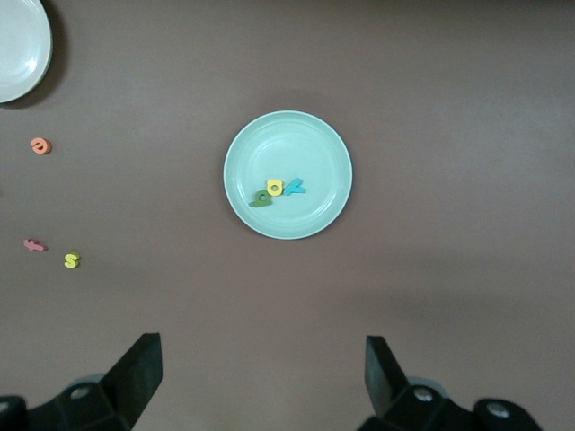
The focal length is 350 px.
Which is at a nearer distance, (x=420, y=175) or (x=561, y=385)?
(x=420, y=175)

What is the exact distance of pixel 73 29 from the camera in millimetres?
535

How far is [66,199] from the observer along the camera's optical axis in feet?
1.897

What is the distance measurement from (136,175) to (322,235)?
321mm

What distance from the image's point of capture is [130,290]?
1.972 feet

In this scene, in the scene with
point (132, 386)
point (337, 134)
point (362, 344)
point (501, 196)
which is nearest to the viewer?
point (132, 386)

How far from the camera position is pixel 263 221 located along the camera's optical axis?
22.23 inches

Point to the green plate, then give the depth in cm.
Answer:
(287, 139), 54.6 cm

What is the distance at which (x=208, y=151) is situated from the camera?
55.9 cm

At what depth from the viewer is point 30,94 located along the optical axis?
1.812 feet

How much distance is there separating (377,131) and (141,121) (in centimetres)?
37.7

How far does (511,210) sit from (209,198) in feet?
1.615

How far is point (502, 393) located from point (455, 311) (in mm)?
182

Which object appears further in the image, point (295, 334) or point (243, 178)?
point (295, 334)

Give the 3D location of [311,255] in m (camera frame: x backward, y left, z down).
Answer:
(-0.581, -0.036, 0.064)

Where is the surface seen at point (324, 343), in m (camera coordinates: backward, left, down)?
(-0.606, -0.061, 0.221)

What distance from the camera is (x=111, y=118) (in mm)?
555

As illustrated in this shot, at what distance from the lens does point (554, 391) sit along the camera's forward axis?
0.607 m
